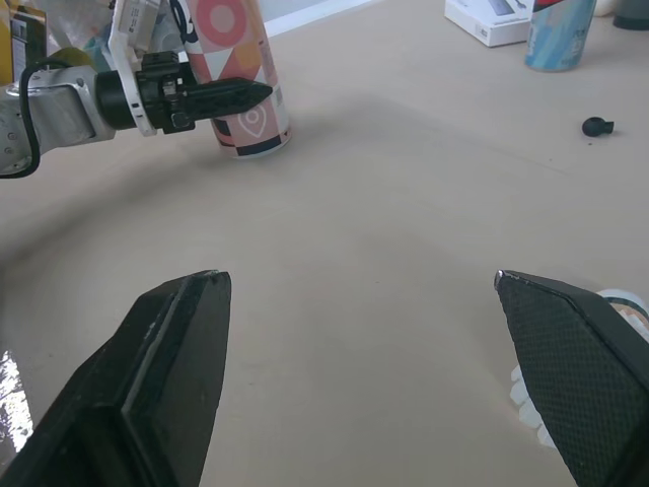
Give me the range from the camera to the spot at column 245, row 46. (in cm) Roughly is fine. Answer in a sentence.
Measured from the camera, the spot at column 245, row 46 is 31 centimeters away.

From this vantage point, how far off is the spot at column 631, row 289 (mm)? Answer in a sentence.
The z-distance from the camera to the spot at column 631, row 289 is 188 millimeters.

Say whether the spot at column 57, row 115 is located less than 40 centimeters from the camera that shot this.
Yep.

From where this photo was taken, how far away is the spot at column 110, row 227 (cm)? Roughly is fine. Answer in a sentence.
The estimated depth of the spot at column 110, row 227 from the camera is 30 centimeters.

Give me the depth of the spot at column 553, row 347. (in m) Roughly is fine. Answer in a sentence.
The depth of the spot at column 553, row 347 is 0.08 meters.

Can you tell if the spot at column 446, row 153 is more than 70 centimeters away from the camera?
Nope.

